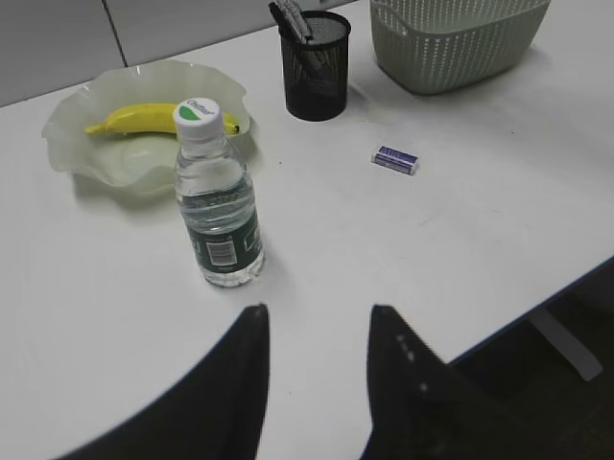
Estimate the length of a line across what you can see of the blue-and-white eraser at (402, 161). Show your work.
True span ~ 5.0 cm
Edges: (374, 152), (418, 167)
Span in the image = sqrt((418 - 374)**2 + (167 - 152)**2) = 46 px
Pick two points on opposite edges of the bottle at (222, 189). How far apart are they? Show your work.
True span ~ 5.4 cm
Edges: (177, 201), (251, 183)
Span in the image = sqrt((251 - 177)**2 + (201 - 183)**2) = 76 px
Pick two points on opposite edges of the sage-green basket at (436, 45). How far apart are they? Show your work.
True span ~ 19.6 cm
Edges: (374, 47), (528, 47)
Span in the image = 528 - 374 = 154 px
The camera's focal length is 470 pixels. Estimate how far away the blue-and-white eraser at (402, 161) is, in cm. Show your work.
Depth = focal length * true span / span in the image = 470 * 5.0 / 46 = 51.1 cm
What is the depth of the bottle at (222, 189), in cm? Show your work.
Depth = focal length * true span / span in the image = 470 * 5.4 / 76 = 33.4 cm
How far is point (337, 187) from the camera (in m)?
0.499
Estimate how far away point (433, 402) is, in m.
0.076
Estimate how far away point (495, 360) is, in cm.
110.7
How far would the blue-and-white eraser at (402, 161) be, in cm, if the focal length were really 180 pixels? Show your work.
Depth = focal length * true span / span in the image = 180 * 5.0 / 46 = 19.6 cm
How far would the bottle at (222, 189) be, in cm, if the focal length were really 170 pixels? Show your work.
Depth = focal length * true span / span in the image = 170 * 5.4 / 76 = 12.1 cm
